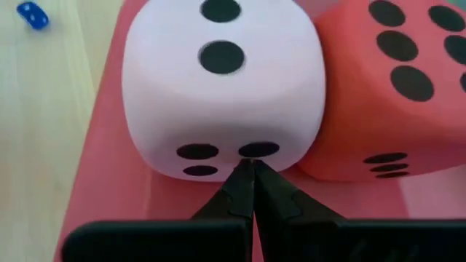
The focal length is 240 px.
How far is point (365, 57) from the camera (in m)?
0.089
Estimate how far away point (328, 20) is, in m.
0.102
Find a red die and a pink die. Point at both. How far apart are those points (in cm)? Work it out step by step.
Red die: pixel (397, 73), depth: about 8.8 cm
Pink die: pixel (218, 80), depth: about 8.0 cm
Gap across the image: about 6.7 cm
Depth gap = 8.8 - 8.0 = 0.8 cm
Straight-line distance = sqrt(gap across the image^2 + depth gap^2) = sqrt(6.7^2 + 0.8^2) = 6.7 cm
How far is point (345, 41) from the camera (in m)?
0.093
